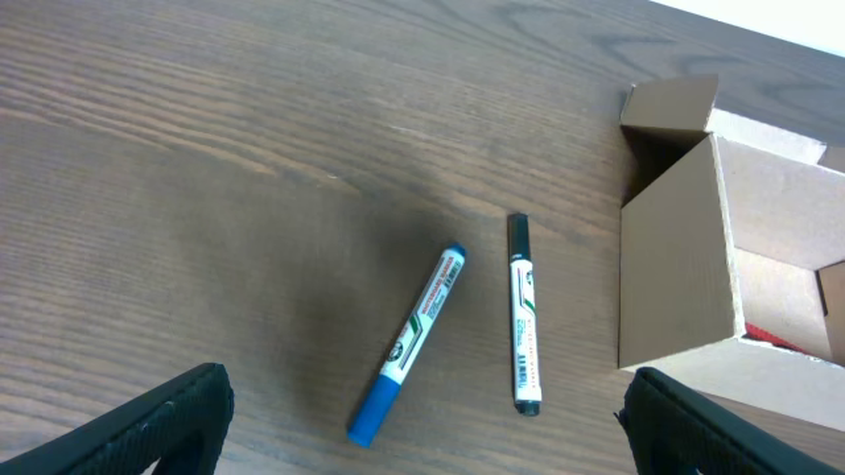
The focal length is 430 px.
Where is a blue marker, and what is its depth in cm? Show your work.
Location: (386, 388)
Opposite edges: (357, 443), (460, 247)
Apparent size = √((460 - 357)² + (443 - 247)²) = 221 px
Real size ≈ 13.7 cm
Distance from the camera = focal length · real size / apparent size = 430 · 13.7 / 221 = 26.7 cm
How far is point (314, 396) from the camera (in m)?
0.253
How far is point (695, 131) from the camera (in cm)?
29.9
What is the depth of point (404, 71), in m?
0.380
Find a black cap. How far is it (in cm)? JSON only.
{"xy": [518, 219], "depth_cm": 32.1}
